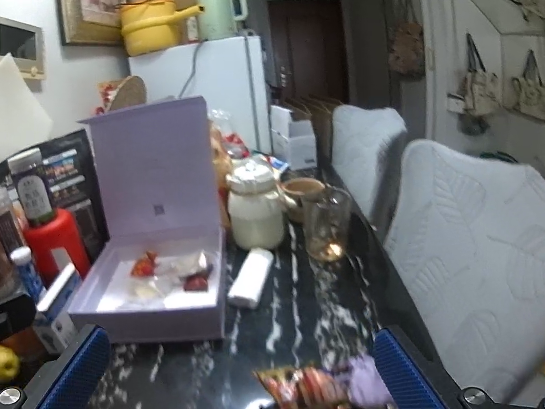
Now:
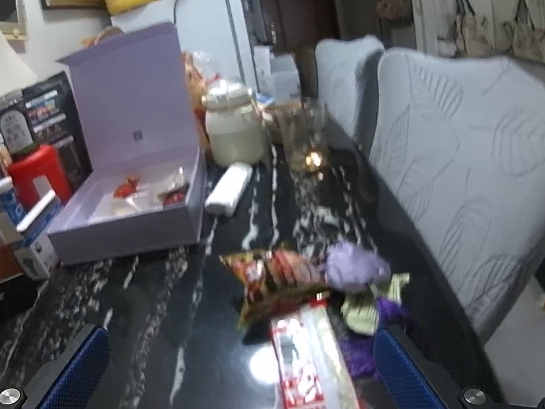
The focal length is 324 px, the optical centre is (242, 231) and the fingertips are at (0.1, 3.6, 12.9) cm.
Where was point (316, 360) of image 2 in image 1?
out of view
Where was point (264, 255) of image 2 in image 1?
[295, 374]
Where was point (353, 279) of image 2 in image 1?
[373, 399]
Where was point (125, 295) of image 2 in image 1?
[153, 389]
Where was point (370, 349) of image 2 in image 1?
out of view
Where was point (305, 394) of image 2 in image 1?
out of view
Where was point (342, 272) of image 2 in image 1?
[364, 393]
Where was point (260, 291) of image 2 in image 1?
out of view
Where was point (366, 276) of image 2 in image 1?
[385, 397]
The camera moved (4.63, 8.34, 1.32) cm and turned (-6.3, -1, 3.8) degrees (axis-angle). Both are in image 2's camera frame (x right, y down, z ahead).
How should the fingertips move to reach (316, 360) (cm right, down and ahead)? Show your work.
In image 1: out of view, so can't triangulate
Depth by eye ≈ 23.7 cm
Right of the camera ≈ 5.8 cm
Down from the camera ≈ 10.2 cm
From the fingertips = (right, down, depth) - fingertips = (5.8, 10.2, 23.7) - (0.1, 3.6, 12.9) = (5.7, 6.6, 10.8) cm
Between the fingers? no
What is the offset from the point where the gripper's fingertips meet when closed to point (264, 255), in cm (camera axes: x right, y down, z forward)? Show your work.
In image 1: (295, 374)
Lens distortion: too large to triangulate
Depth by eye ≈ 29.7 cm
Right of the camera = (x - centre x) * depth / focal length = (264 - 242) * 29.7 / 324 = 2.0 cm
Down from the camera = (y - centre y) * depth / focal length = (255 - 231) * 29.7 / 324 = 2.2 cm
From the fingertips = (right, down, depth) - fingertips = (2.0, 2.2, 29.7) - (0.1, 3.6, 12.9) = (1.9, -1.4, 16.8) cm
Between the fingers? no
